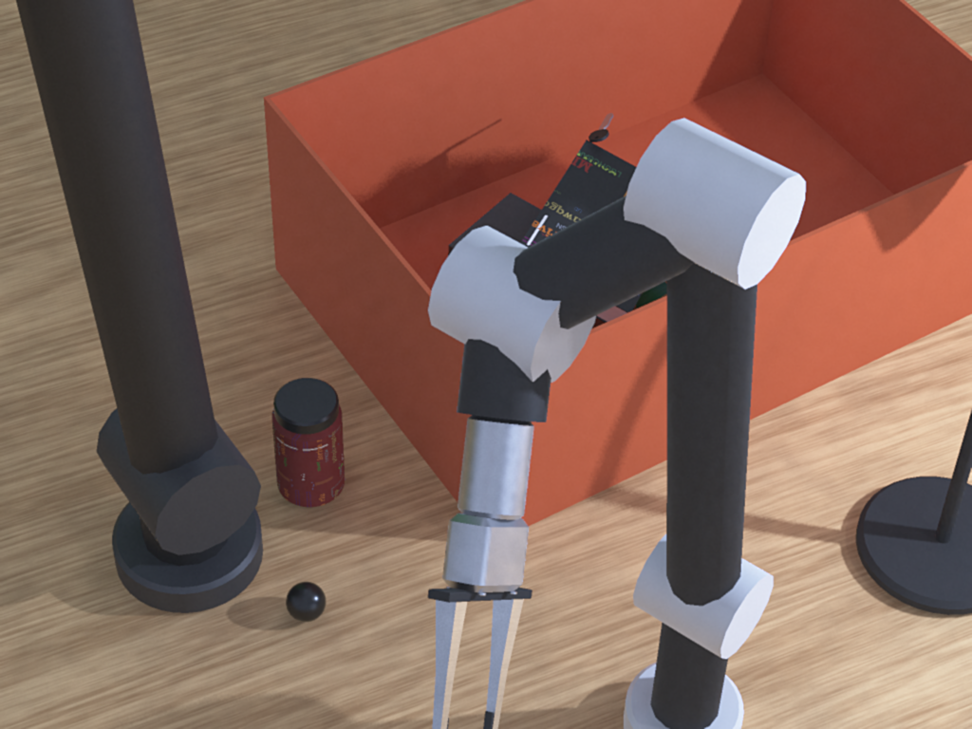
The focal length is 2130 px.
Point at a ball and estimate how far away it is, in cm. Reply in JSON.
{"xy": [306, 602], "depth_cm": 178.5}
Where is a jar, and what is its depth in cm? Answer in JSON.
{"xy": [308, 442], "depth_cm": 182.2}
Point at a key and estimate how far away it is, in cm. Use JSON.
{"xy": [602, 130], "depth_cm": 201.8}
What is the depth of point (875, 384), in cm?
200.9
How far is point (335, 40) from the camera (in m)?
2.34
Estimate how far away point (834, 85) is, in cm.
220.3
